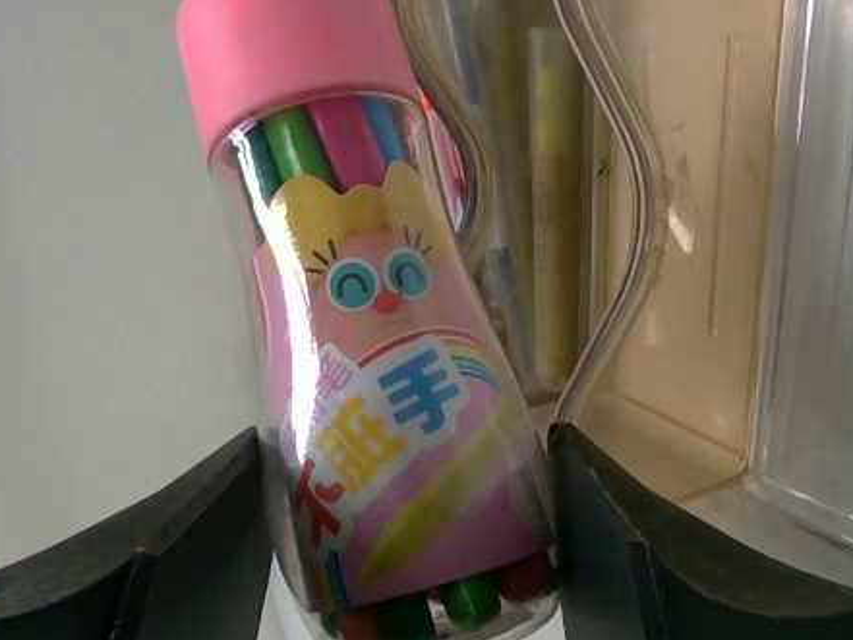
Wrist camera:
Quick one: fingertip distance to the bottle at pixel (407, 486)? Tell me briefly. The gap from the gripper tips to the bottle at pixel (407, 486) is around 0.036 metres.
